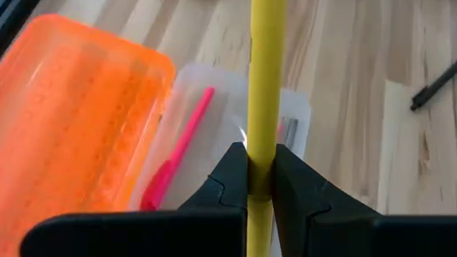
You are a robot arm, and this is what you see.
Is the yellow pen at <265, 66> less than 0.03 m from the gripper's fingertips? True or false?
False
